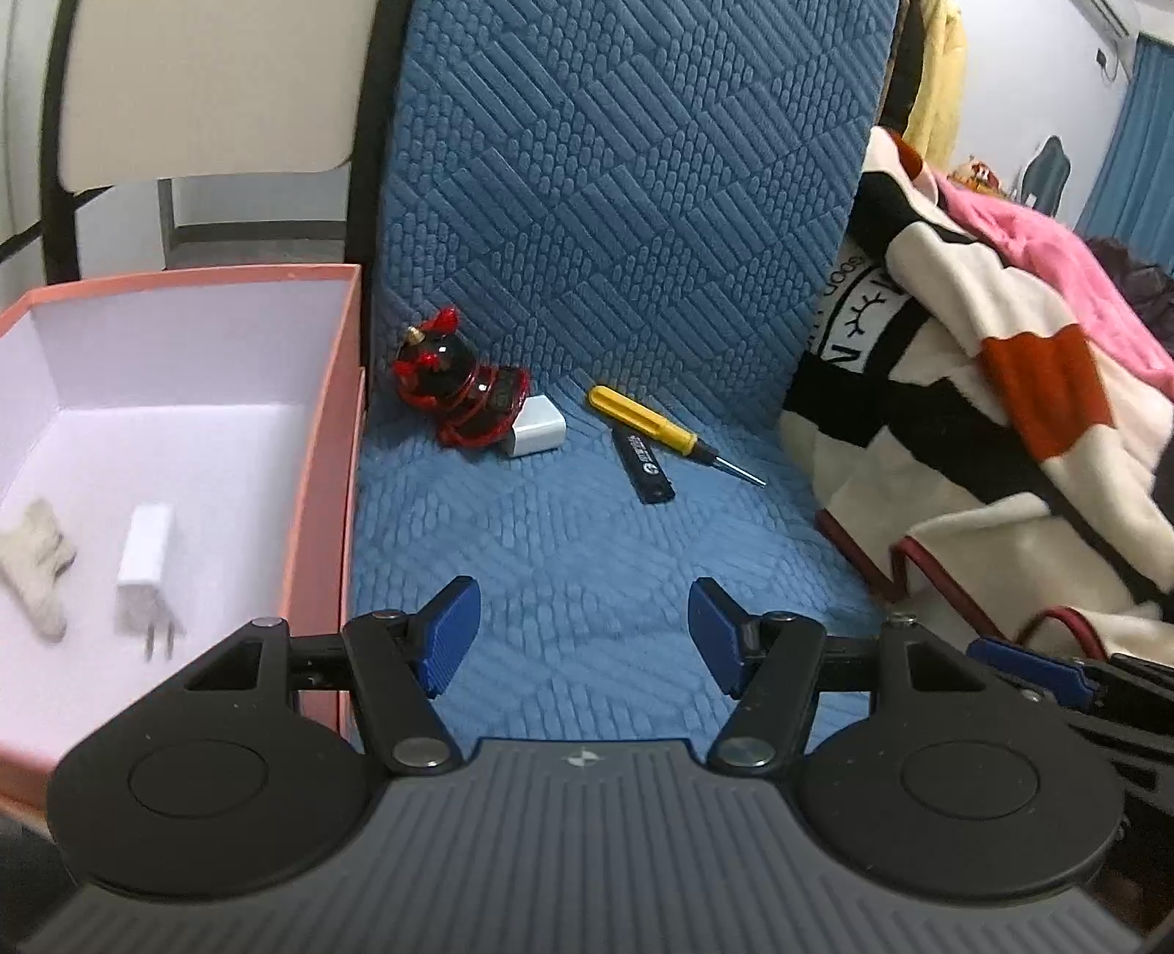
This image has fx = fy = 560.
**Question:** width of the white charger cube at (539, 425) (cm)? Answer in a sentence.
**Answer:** From the image, the width of the white charger cube at (539, 425) is estimated at 3.9 centimetres.

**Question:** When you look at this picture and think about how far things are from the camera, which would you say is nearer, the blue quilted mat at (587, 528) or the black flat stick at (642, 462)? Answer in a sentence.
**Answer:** Weighing the blue quilted mat at (587, 528) against the black flat stick at (642, 462) for camera distance, the nearer is the blue quilted mat.

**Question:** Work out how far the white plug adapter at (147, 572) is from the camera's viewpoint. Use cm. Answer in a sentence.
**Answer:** Seen from the camera, the white plug adapter at (147, 572) lies at a depth of 20.5 centimetres.

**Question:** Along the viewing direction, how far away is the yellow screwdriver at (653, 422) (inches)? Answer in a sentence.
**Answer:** From the lens, the yellow screwdriver at (653, 422) is about 17.9 inches away.

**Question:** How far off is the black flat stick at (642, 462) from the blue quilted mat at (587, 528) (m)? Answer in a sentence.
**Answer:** distance from the blue quilted mat at (587, 528) to the black flat stick at (642, 462) is roughly 0.084 metres

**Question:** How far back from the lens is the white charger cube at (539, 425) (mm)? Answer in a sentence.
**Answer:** The white charger cube at (539, 425) has a depth from the camera of 409 millimetres.

